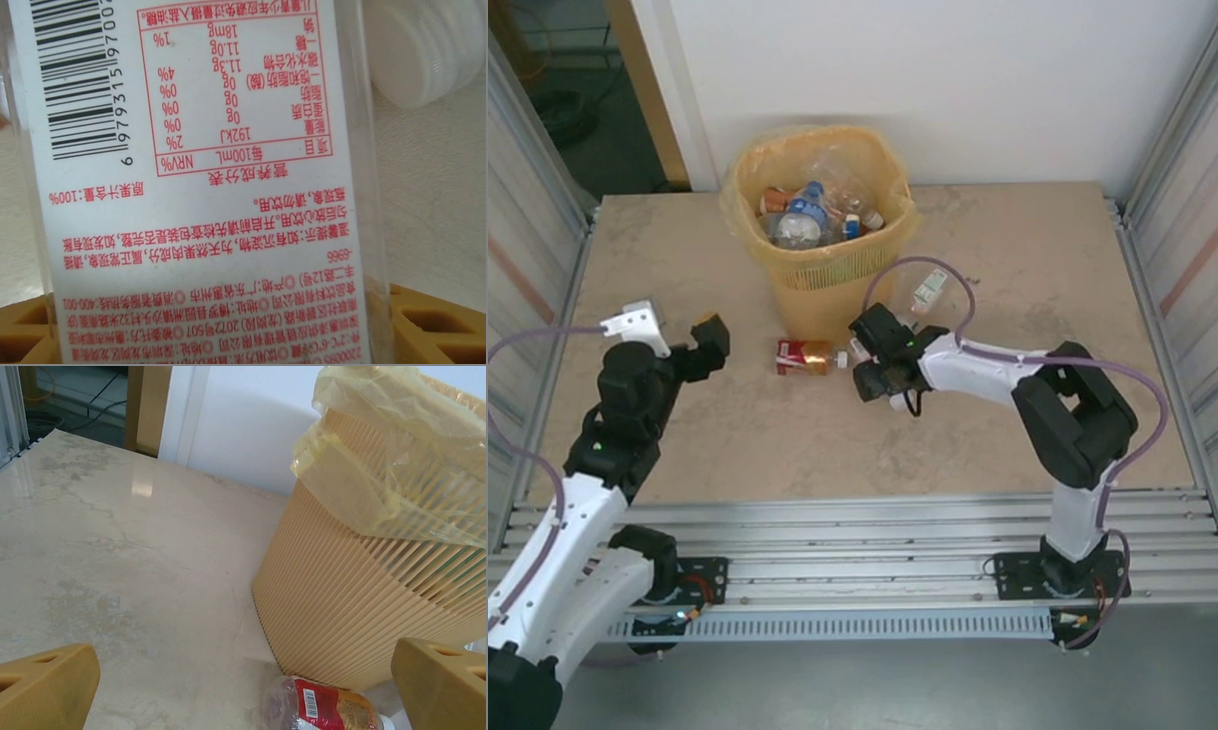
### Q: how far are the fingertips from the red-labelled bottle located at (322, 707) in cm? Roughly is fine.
23

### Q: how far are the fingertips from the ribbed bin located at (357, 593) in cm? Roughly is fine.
17

